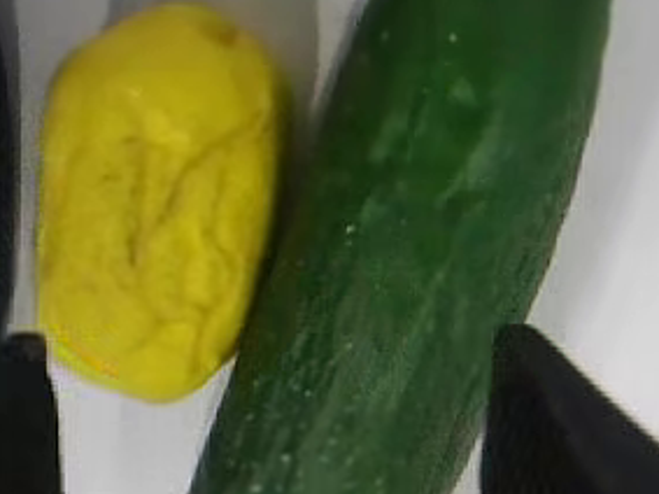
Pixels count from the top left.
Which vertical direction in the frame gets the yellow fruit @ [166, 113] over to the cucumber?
down

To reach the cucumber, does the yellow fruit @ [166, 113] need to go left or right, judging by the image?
right

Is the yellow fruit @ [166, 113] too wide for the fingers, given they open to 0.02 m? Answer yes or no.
yes

